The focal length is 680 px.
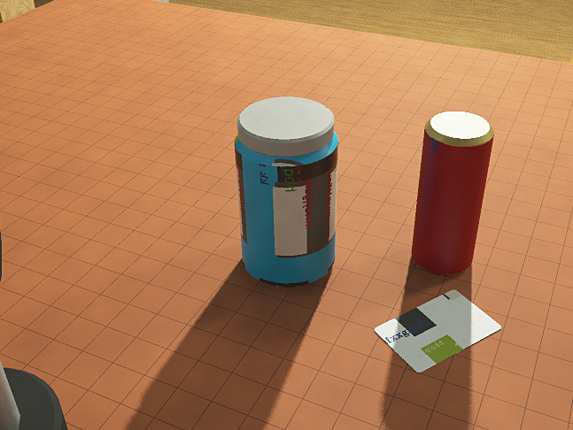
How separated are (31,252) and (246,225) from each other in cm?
21.2

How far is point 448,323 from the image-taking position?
53.9cm

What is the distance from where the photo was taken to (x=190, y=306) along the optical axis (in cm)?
56.2

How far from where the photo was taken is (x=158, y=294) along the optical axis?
0.575 m

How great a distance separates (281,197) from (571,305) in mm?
253

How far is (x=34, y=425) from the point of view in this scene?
42.7 cm

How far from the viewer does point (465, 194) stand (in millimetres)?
534

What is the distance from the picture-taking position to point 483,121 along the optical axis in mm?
531

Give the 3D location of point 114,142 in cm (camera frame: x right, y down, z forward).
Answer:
(-19.8, -8.3, 78.8)

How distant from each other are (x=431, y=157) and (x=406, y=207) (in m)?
0.148

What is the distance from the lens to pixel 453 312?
1.800 ft

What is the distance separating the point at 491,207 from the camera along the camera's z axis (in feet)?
2.194

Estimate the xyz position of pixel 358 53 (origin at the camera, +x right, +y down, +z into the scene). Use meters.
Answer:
(0.105, -0.237, 0.995)

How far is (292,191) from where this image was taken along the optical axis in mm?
516

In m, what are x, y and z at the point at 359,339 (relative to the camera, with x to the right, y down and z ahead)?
(0.056, 0.096, 0.528)

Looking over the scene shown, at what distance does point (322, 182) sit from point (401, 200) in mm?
181

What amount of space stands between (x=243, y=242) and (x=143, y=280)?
0.311 ft
